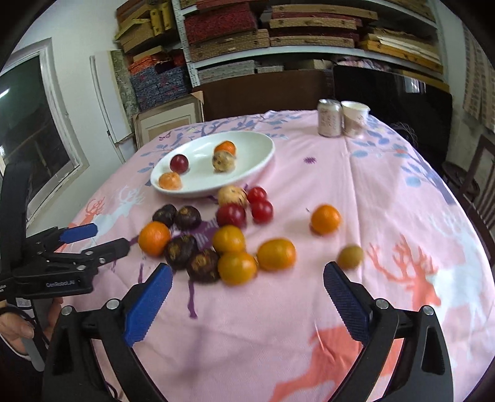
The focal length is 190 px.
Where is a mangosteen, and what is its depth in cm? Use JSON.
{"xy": [201, 268], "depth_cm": 19.4}
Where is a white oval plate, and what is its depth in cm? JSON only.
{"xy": [255, 151], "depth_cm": 39.2}
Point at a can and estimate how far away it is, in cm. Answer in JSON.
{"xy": [329, 108], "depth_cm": 37.7}
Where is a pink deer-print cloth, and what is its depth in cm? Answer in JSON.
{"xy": [272, 338], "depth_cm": 14.2}
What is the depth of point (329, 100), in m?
0.39
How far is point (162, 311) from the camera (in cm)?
17.6
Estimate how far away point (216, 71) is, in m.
1.03
